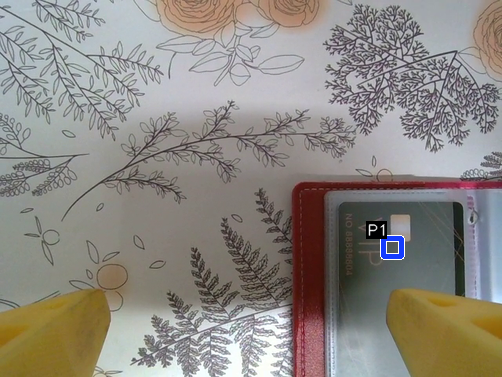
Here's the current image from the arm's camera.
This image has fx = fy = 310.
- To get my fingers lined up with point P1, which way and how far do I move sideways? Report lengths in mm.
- 55 mm to the right, approximately.
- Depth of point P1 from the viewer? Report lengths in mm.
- Maybe 124 mm.
